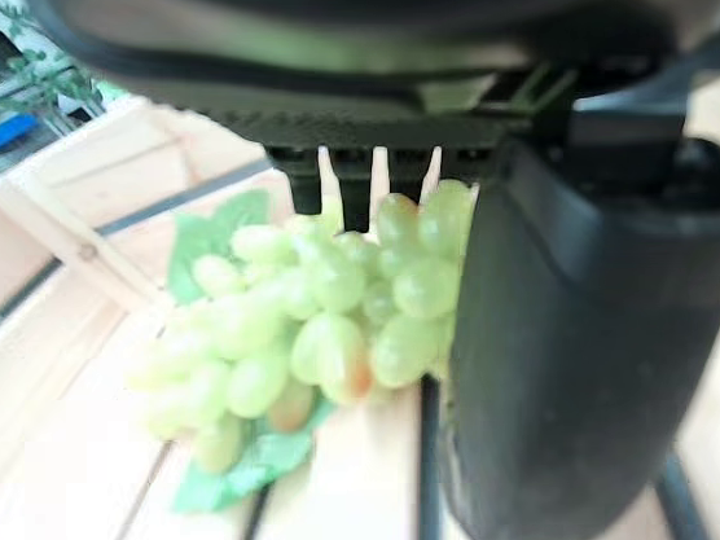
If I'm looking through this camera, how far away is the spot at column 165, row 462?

The camera is 19.4 cm from the spot at column 165, row 462.

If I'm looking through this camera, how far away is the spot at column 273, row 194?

The camera is 27.1 cm from the spot at column 273, row 194.

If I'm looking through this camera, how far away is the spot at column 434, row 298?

The camera is 13.4 cm from the spot at column 434, row 298.

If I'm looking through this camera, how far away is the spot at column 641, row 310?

The camera is 5.1 cm from the spot at column 641, row 310.

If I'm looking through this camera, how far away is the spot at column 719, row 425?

The camera is 13.0 cm from the spot at column 719, row 425.

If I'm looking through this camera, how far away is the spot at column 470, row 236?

The camera is 7.1 cm from the spot at column 470, row 236.

